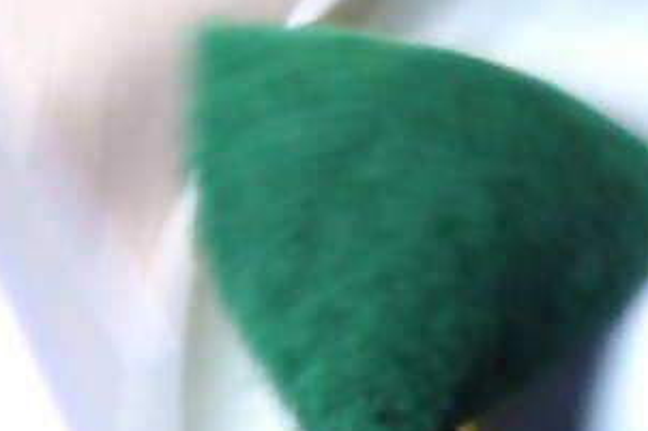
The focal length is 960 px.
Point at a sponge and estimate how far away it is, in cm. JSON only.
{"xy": [423, 221], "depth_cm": 13.0}
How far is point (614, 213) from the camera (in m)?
0.16
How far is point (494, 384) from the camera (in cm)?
13.7
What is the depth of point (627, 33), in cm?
21.1
